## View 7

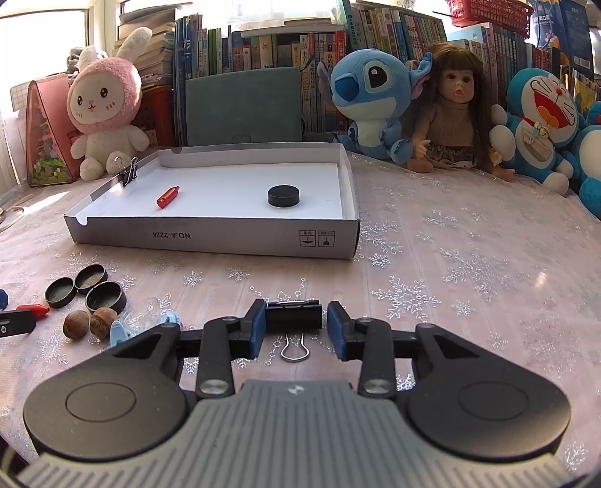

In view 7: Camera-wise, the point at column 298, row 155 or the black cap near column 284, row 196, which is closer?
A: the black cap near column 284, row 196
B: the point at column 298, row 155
A
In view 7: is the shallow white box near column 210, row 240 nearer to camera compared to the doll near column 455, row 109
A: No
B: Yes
B
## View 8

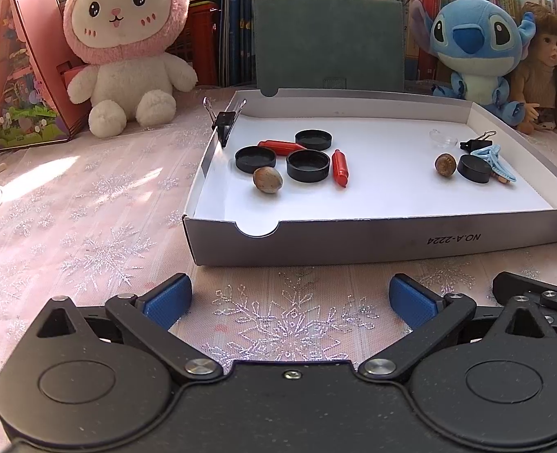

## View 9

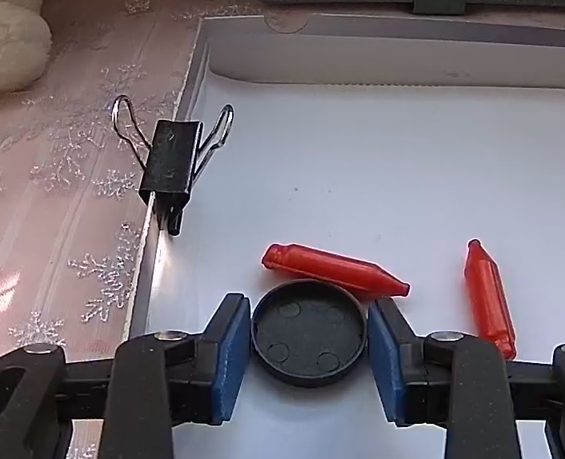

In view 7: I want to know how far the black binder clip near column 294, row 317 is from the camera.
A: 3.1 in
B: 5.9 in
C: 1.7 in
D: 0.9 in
B
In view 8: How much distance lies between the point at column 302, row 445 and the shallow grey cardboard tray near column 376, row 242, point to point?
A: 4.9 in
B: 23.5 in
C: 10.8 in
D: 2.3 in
A
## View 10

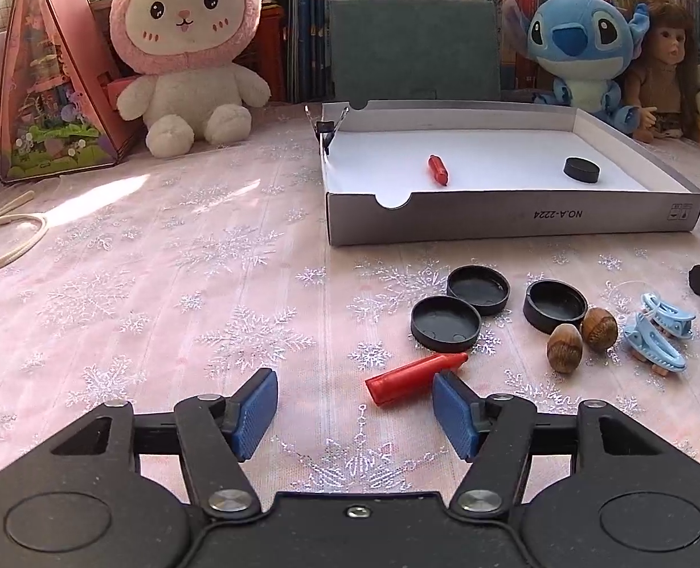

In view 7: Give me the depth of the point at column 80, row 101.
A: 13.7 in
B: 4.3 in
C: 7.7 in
A
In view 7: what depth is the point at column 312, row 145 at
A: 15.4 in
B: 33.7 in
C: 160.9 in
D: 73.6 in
A
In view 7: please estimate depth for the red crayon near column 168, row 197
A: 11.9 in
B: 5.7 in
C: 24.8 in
A
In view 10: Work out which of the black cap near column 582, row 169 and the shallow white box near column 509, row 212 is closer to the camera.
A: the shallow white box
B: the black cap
A
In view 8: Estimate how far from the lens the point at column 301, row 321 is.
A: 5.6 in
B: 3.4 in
A
